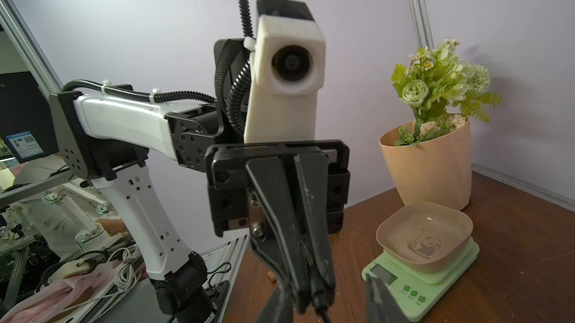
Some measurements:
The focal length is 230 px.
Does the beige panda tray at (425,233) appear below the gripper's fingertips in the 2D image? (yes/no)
No.
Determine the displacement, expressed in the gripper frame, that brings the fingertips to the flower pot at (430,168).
In the gripper frame, the offset from the fingertips to the flower pot at (430,168) is 21.7 centimeters right, 13.9 centimeters down and 36.1 centimeters forward.
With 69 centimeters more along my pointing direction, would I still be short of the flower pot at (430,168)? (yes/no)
No
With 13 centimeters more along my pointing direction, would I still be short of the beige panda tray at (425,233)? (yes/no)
Yes
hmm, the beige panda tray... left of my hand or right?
The beige panda tray is positioned to the gripper's right.
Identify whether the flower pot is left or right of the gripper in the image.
To center on the flower pot, the arm must translate right.
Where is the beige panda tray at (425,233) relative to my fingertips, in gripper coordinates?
The TCP reaches the beige panda tray at (425,233) after a tool-frame translation of 19.1 centimeters right, 22.3 centimeters down and 27.6 centimeters forward.
